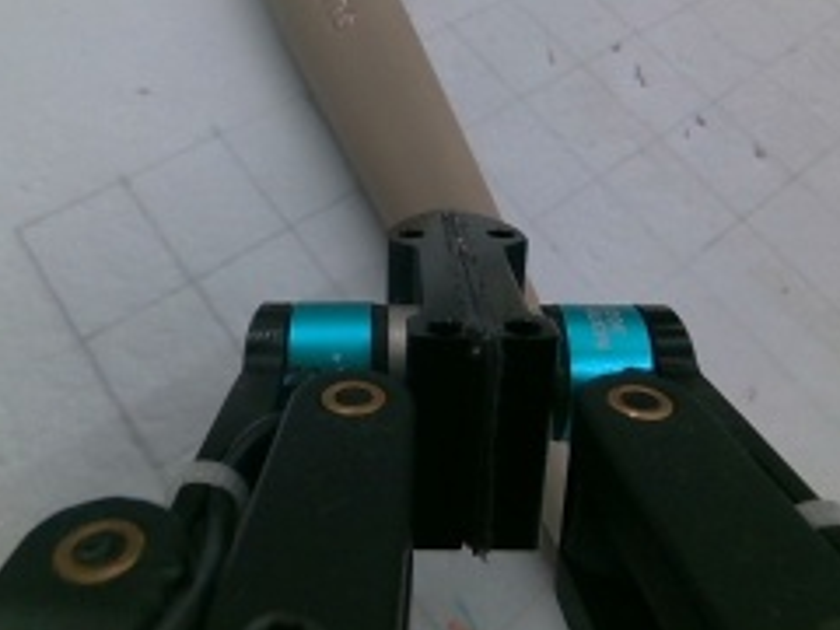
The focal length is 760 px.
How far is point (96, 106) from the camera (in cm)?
14.3
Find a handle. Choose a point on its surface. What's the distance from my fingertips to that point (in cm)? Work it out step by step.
Where the fingertips would meet: pixel (439, 291), depth ≈ 11.4 cm
Handle: pixel (341, 19), depth ≈ 14.1 cm
Ahead = object depth - fingertip depth = 14.1 - 11.4 = 2.7 cm
Right of the fingertips ≈ -1.6 cm
Down from the fingertips ≈ -4.9 cm
Total distance = √(ahead² + right² + down²) = √(2.7² + (-1.6)² + (-4.9)²) = 5.8 cm
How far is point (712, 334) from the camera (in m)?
0.139
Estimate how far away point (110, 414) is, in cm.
11.5
